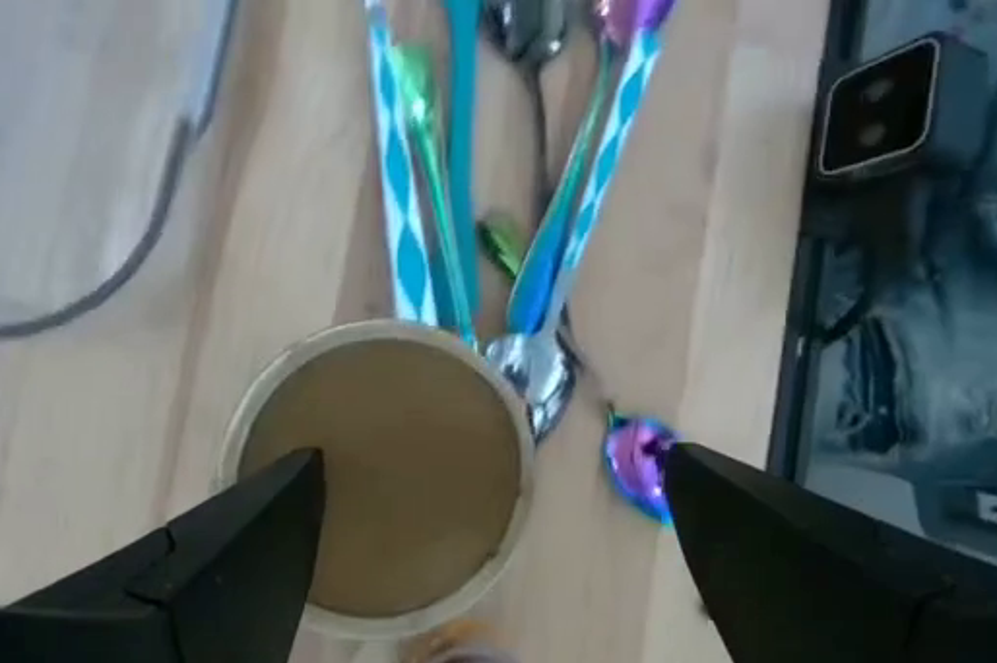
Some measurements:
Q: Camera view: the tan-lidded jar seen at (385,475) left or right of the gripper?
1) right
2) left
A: 2
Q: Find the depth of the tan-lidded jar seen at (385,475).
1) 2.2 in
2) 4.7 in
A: 2
